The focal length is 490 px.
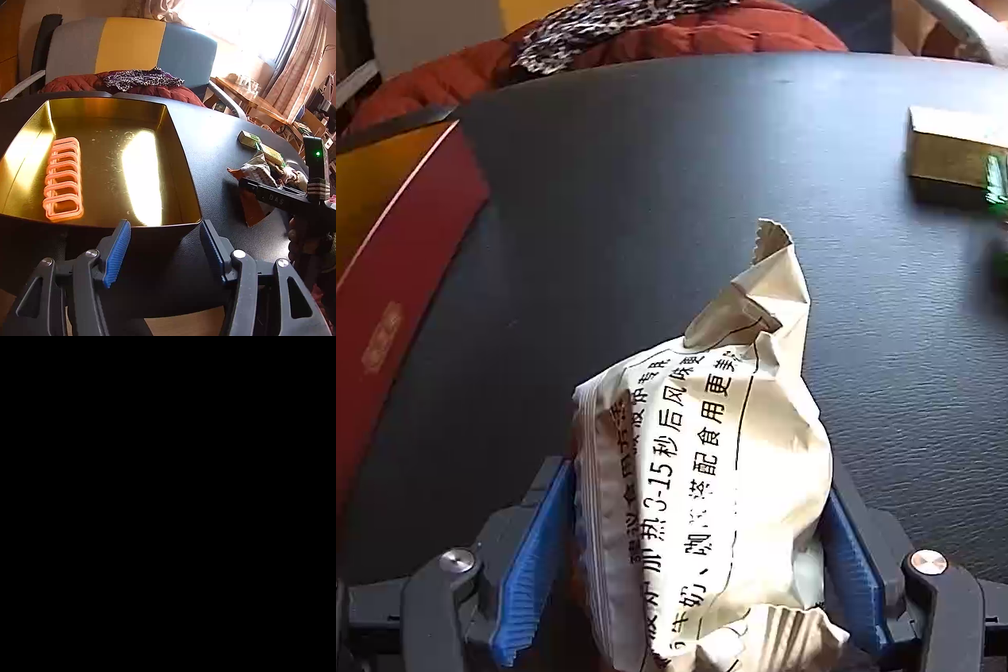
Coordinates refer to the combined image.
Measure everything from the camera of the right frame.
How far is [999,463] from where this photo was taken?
0.135 meters

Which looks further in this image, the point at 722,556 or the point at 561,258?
the point at 561,258

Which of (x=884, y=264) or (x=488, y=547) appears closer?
(x=488, y=547)

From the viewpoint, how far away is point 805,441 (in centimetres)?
9.1

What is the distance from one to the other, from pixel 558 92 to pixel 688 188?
0.210 metres

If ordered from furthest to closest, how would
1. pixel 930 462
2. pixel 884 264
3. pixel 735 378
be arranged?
pixel 884 264 > pixel 930 462 > pixel 735 378

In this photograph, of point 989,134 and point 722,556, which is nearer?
point 722,556

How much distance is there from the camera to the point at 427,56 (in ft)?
2.835

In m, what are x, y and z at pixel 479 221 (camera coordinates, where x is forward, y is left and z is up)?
(0.270, 0.115, 0.067)

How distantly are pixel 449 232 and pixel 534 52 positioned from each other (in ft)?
1.571

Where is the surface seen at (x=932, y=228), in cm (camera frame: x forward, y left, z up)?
(20.7, -12.5, 5.2)

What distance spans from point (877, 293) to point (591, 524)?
0.151m

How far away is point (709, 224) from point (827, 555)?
172mm

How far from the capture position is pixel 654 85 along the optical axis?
1.147ft

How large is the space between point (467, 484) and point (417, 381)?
0.062 m

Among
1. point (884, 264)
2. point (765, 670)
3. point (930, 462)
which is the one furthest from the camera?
point (884, 264)

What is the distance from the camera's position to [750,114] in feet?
0.969

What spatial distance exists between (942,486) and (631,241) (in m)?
0.172

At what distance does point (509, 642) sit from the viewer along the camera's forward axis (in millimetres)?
65

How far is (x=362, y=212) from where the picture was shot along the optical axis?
0.304m

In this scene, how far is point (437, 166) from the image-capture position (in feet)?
0.738

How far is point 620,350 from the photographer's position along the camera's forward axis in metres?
0.193

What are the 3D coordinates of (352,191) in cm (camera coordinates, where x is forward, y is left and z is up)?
(29.0, 23.4, 10.5)
